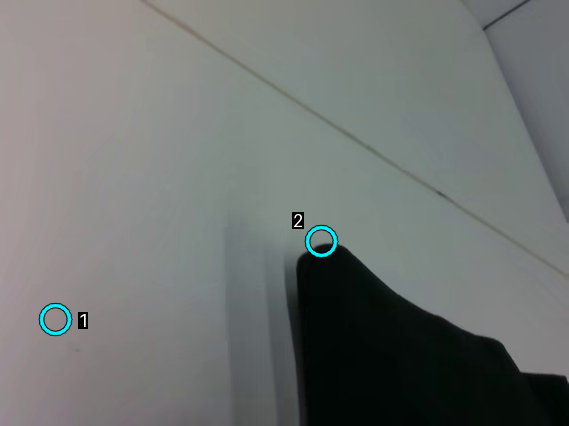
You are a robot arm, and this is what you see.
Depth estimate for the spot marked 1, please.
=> About 165 mm.
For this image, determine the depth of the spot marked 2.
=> About 296 mm.
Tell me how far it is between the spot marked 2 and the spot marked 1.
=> About 160 mm.
